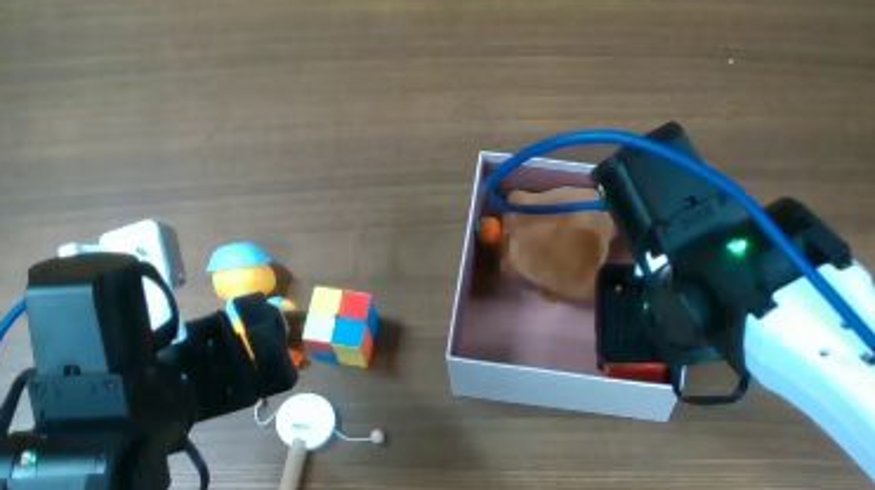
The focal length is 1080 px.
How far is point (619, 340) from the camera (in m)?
0.722
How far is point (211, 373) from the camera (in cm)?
69.2
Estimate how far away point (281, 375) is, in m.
0.712
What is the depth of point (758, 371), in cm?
55.3
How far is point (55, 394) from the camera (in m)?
0.567
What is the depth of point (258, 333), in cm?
70.2
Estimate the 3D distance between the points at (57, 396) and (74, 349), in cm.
2.9
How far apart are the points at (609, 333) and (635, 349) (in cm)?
2.1
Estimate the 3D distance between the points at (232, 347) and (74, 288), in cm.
14.5
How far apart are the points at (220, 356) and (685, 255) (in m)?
0.309
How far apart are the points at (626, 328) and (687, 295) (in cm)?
17.1
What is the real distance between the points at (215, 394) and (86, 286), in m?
0.159
